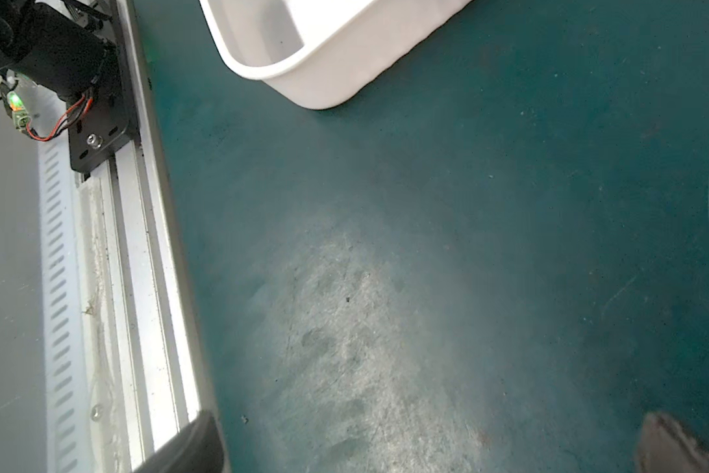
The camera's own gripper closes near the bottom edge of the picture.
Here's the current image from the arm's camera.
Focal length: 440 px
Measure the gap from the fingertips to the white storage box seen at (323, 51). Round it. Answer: Something like 0.22 metres.
